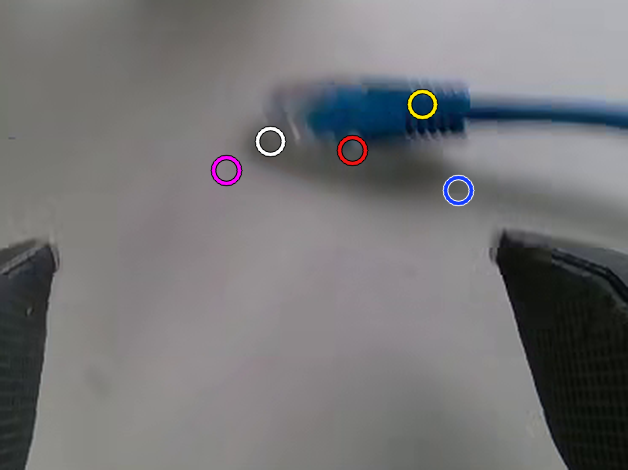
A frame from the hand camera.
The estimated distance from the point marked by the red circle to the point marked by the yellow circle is 0.6 inches.
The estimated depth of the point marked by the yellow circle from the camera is 5.4 inches.
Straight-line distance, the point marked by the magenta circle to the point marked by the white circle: 0.5 inches.
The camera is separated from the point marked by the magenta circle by 5.5 inches.
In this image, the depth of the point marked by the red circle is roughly 5.6 inches.
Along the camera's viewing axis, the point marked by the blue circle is 5.3 inches out.
